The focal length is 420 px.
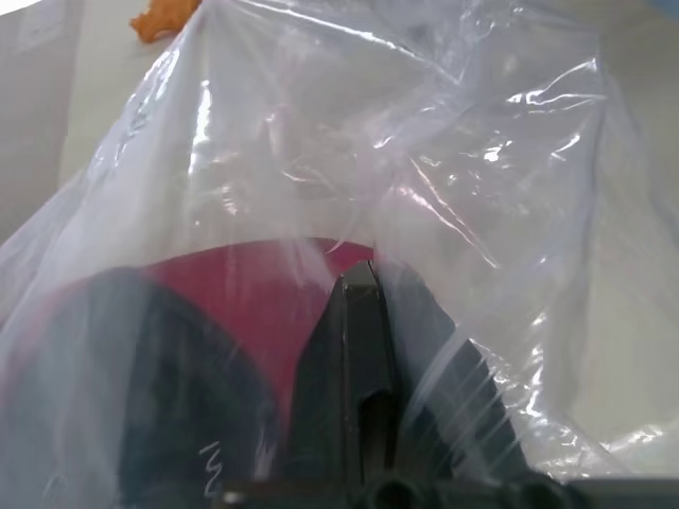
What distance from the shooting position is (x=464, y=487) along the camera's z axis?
0.163ft

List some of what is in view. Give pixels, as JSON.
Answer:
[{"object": "cap", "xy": [266, 287]}]

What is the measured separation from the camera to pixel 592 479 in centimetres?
5.2

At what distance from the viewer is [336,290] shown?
8.1cm

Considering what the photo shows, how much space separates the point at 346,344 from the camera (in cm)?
6.8
